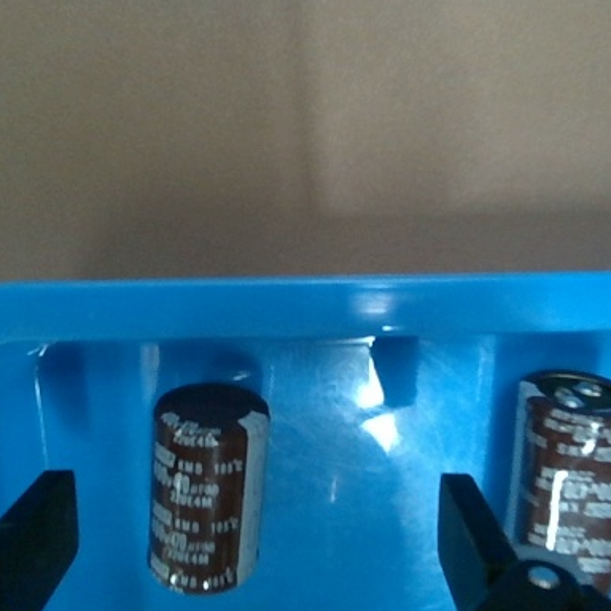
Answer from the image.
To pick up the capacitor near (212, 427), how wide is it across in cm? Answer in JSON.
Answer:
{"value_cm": 2.8}
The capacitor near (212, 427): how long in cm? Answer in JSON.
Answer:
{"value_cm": 5.3}
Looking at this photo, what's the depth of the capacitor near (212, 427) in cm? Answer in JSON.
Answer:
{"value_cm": 14.9}
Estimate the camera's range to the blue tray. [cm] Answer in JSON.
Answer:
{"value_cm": 16.2}
